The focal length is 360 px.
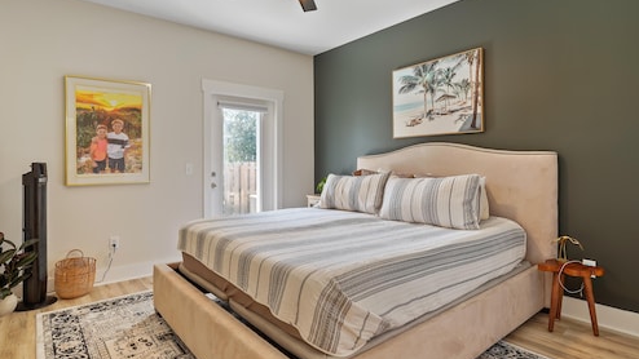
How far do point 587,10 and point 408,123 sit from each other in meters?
1.64

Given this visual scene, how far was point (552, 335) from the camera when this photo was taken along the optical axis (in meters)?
2.32

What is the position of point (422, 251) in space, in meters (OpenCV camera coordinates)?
(0.52, 0.36, 1.79)

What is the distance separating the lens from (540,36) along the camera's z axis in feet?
9.07

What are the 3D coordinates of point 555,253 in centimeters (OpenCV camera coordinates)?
(172, 54, 259)

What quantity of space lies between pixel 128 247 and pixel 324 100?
289 centimetres

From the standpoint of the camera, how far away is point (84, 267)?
3.00 meters

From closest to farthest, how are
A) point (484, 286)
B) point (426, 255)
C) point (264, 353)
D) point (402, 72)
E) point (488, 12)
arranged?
point (264, 353) < point (426, 255) < point (484, 286) < point (488, 12) < point (402, 72)

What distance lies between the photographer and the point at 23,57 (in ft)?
9.71

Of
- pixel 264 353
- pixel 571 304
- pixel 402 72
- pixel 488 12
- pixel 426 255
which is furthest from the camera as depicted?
pixel 402 72

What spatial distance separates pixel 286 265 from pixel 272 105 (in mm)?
3291

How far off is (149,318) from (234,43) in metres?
3.03

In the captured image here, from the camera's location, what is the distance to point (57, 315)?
102 inches

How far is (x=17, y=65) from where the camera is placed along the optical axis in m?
2.94

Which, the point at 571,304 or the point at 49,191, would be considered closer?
the point at 571,304

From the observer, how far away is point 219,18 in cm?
361

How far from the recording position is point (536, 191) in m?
2.66

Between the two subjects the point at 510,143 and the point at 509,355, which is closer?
the point at 509,355

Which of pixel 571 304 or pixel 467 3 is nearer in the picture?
pixel 571 304

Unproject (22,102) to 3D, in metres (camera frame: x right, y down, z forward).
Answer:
(-2.45, -0.63, 2.96)

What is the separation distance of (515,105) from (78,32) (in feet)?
12.5

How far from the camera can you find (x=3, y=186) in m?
2.88

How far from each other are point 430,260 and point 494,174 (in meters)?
1.50
